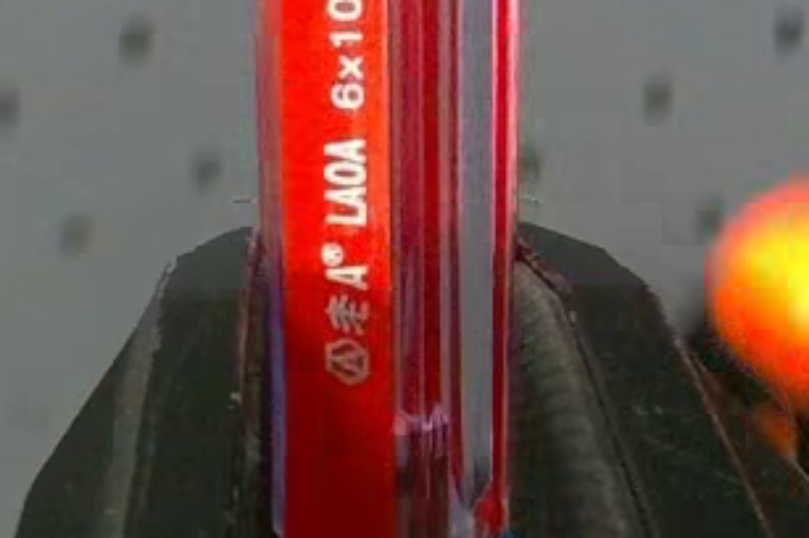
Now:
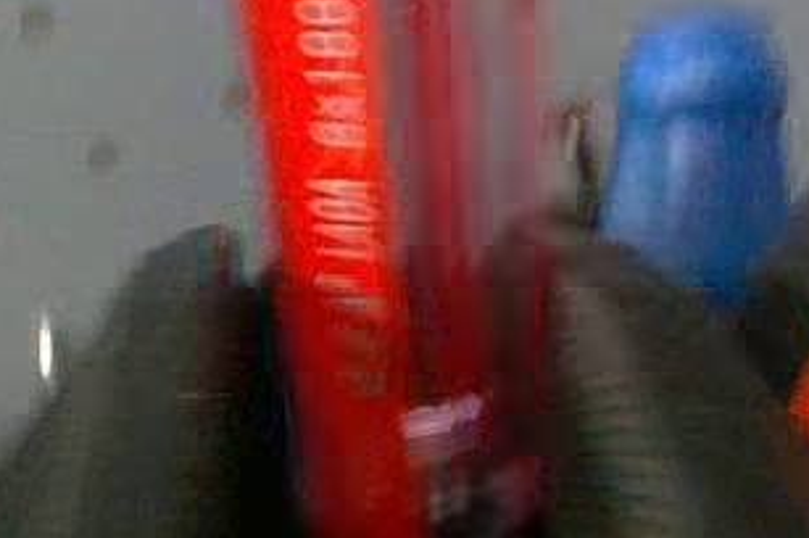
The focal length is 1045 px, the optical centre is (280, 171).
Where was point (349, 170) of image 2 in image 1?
moved
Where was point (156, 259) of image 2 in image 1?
on the gripper
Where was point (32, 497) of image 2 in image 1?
on the gripper
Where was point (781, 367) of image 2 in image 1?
on the gripper
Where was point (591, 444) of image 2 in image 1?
on the gripper
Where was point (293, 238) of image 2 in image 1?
on the gripper
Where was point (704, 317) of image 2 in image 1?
on the gripper
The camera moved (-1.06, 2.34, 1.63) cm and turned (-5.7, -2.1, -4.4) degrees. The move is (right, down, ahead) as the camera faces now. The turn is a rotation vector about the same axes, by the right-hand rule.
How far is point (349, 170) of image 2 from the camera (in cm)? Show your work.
In image 1: it moved, so can't triangulate
Estimated depth ≈ 7.7 cm
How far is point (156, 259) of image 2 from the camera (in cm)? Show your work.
In image 1: it moves with the camera, so can't triangulate
Estimated depth ≈ 8.6 cm
